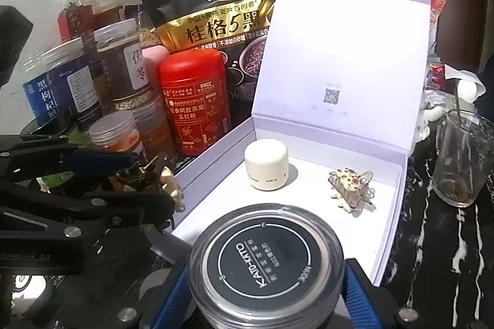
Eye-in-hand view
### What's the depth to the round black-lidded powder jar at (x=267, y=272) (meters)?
0.10 m.

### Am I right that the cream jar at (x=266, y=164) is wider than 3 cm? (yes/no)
Yes.

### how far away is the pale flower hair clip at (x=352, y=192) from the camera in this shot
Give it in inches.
11 in.

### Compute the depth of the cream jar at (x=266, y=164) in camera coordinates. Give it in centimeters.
30 cm.

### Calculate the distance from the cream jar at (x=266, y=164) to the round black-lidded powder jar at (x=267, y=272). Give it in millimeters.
213 mm.

